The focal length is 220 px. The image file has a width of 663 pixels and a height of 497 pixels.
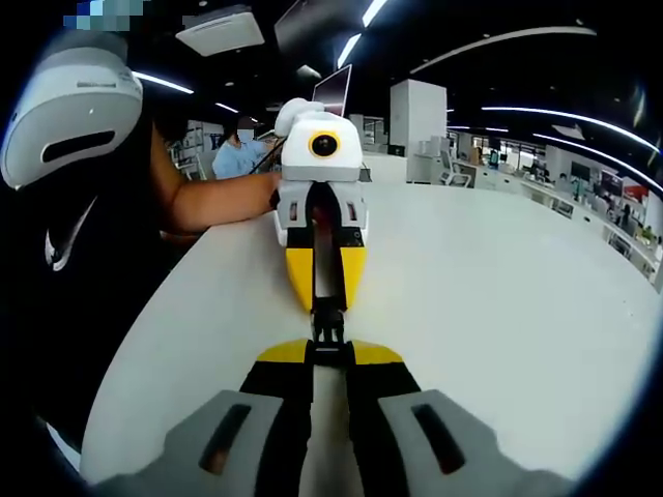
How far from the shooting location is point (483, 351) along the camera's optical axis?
0.111 m

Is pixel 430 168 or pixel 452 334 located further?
pixel 430 168

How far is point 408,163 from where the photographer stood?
163.57 inches

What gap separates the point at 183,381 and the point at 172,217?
0.989 ft

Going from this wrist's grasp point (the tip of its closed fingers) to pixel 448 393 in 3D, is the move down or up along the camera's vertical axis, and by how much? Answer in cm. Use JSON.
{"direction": "down", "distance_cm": 2.8}

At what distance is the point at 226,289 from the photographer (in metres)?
0.184

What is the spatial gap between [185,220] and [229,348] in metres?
0.273

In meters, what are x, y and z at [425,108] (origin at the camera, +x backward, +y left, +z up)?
(-3.635, -2.009, 2.953)

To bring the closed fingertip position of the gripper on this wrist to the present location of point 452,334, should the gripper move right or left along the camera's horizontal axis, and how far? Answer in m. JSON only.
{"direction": "right", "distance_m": 0.076}

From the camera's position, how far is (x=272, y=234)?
0.295 m

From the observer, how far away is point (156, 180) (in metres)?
0.261

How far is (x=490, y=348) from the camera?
112mm

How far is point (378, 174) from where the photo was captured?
6.429 ft

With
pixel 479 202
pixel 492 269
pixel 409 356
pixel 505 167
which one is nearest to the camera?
pixel 409 356

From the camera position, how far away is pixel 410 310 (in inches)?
6.21

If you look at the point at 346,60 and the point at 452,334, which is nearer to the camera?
the point at 452,334

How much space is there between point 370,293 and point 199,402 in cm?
15.2

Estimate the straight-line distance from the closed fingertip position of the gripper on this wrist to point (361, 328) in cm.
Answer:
2.0

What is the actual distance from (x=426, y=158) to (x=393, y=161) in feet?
8.308

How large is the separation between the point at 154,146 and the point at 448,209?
0.561 m

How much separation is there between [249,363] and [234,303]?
0.209 ft

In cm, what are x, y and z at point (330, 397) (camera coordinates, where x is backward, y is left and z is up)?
(-9.8, 0.0, -8.1)

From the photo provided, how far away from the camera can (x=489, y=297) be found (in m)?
0.160

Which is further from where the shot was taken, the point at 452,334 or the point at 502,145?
the point at 502,145

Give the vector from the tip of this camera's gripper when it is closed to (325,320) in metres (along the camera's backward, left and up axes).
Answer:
(-0.018, 0.015, 0.005)

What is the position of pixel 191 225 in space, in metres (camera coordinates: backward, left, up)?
(-0.311, 0.233, 0.037)

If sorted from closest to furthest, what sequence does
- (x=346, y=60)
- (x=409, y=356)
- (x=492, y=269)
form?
(x=409, y=356) < (x=492, y=269) < (x=346, y=60)
